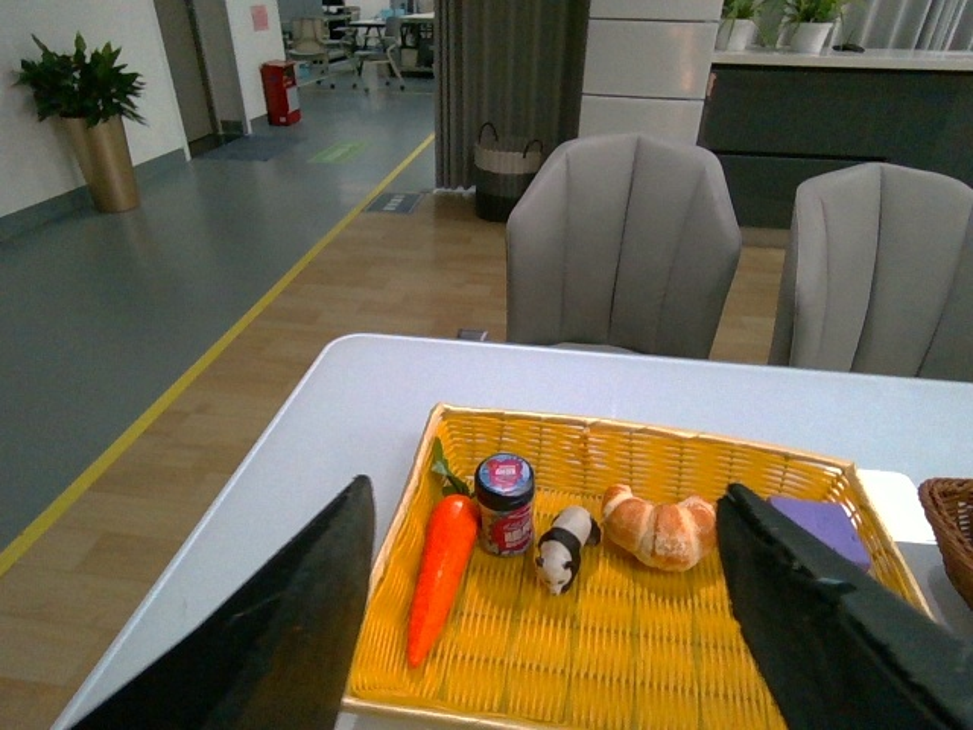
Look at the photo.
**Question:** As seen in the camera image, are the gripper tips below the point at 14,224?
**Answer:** Yes

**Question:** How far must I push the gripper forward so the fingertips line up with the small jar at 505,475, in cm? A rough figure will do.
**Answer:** 29cm

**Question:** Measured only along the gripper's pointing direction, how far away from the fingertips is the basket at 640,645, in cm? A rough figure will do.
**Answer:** 20cm

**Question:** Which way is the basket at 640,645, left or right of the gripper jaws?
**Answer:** Right

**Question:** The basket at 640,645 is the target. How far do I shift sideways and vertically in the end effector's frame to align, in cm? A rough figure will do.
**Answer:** 10cm right, then 32cm down

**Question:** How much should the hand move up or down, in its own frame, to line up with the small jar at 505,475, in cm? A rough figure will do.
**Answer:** 23cm down

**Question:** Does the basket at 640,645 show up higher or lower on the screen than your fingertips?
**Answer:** Lower

